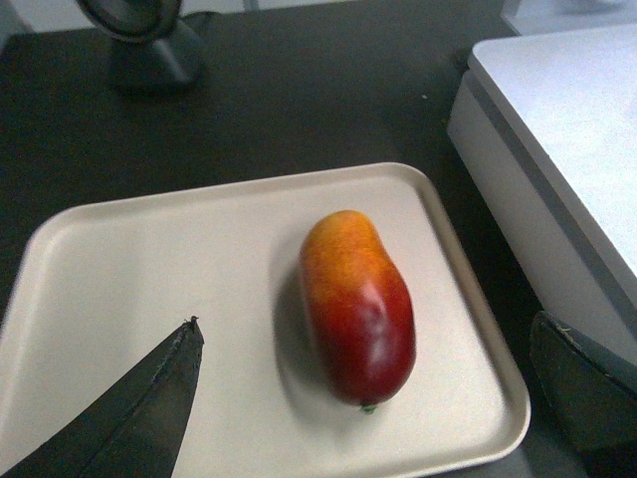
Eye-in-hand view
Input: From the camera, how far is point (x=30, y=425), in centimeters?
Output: 22.4 cm.
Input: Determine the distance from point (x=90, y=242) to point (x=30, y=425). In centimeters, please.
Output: 12.7 cm.
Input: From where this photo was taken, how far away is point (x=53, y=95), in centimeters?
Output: 41.5 cm.
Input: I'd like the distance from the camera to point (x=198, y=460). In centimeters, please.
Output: 21.2 cm.
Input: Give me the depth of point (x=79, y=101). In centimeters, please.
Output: 40.7 cm.
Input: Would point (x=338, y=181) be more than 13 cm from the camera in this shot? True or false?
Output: True.
